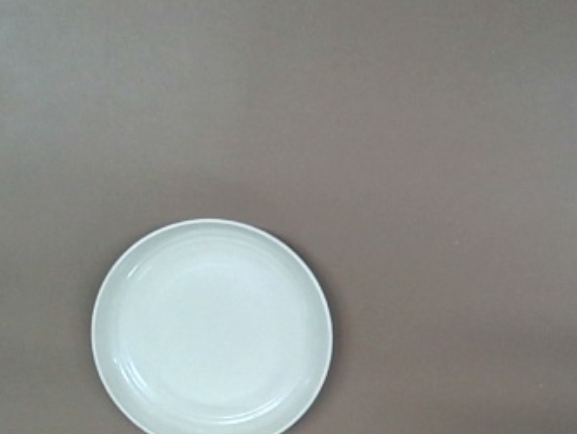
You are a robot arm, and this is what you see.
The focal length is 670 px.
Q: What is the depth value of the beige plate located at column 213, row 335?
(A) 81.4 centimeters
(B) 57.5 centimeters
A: (B) 57.5 centimeters
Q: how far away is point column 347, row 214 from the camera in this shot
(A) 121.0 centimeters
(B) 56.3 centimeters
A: (B) 56.3 centimeters
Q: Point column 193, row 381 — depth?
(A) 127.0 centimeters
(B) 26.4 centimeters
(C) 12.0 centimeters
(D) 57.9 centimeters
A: (D) 57.9 centimeters
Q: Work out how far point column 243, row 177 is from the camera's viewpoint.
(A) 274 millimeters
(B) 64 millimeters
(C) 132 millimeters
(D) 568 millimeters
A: (D) 568 millimeters
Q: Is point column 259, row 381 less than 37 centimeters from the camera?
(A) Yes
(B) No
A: (B) No
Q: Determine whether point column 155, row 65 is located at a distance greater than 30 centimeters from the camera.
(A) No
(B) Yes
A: (B) Yes
